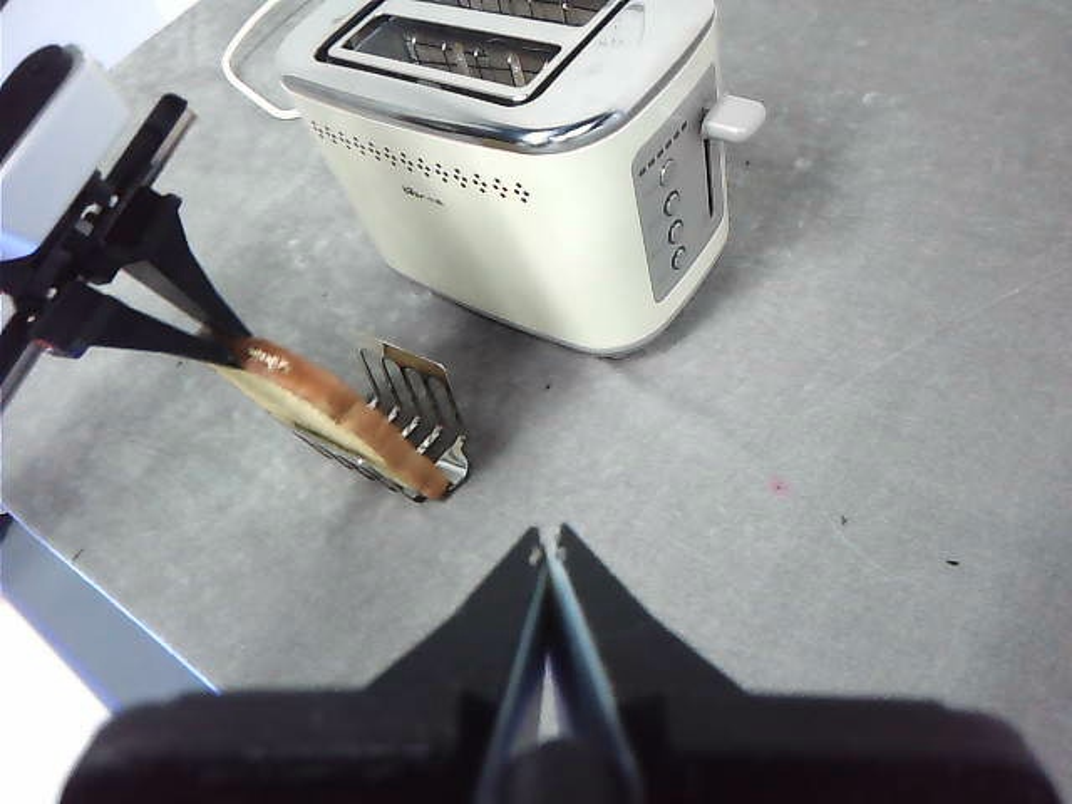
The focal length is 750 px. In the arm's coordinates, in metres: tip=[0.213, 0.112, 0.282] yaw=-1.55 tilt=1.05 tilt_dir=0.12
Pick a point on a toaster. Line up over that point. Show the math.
Toaster: at (523, 149)
Going straight down, the gripper lands: below the picture
Offset right in the picture ≈ -0.030 m
Offset up in the picture ≈ 0.260 m
Picture right, in the arm's axes = (cos(yaw), sin(yaw)) = (cos(-1.55), sin(-1.55)) = (0.021, -1.000)
Picture up, in the arm's axes = (-sin(yaw), cos(yaw)) = (1.000, 0.021)
Move = offset right × picture right + offset up × picture up = -0.030 × (0.021, -1.000) + 0.260 × (1.000, 0.021) = (0.259, 0.035) m
New position = tip + move = (0.213, 0.112) + (0.259, 0.035) = (0.472, 0.147) m
Length of the move = √(0.259² + 0.035²) = 0.261 m
Lined up before moving (within 0.02 m)? 0.261 ≥ 0.02, so no
